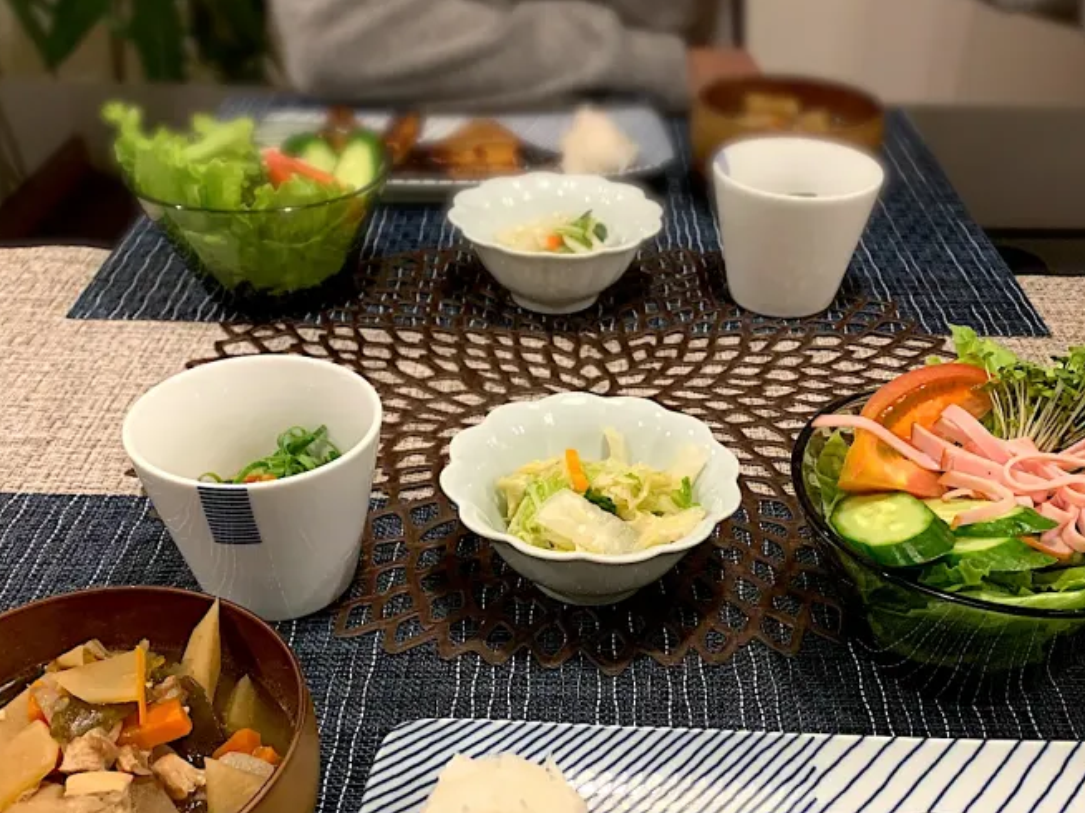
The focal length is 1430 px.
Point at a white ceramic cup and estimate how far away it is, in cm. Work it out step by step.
Position in the image: (259, 518)
Edges: (206, 365), (319, 608)
Apparent span = √((319 - 206)² + (608 - 365)²) = 268 px
Physical span ≈ 8.7 cm
Depth = focal length · physical span / apparent span = 1430 · 8.7 / 268 = 46.4 cm
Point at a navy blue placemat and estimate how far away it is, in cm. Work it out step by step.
Position in the image: (885, 259)
Edges: (88, 286), (991, 246)
Apparent span = √((991 - 88)² + (286 - 246)²) = 904 px
Physical span ≈ 45.4 cm
Depth = focal length · physical span / apparent span = 1430 · 45.4 / 904 = 71.8 cm
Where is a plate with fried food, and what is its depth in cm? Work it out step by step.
Position in the image: (485, 143)
Edges: (256, 136), (674, 146)
Apparent span = √((674 - 256)² + (146 - 136)²) = 418 px
Physical span ≈ 23.0 cm
Depth = focal length · physical span / apparent span = 1430 · 23.0 / 418 = 78.7 cm
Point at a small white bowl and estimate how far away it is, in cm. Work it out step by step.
Position in the image: (584, 435)
Edges: (438, 478), (740, 495)
Apparent span = √((740 - 438)² + (495 - 478)²) = 302 px
Physical span ≈ 10.4 cm
Depth = focal length · physical span / apparent span = 1430 · 10.4 / 302 = 49.2 cm
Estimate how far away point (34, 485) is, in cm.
54.2
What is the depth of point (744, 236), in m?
0.65
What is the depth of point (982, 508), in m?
0.45
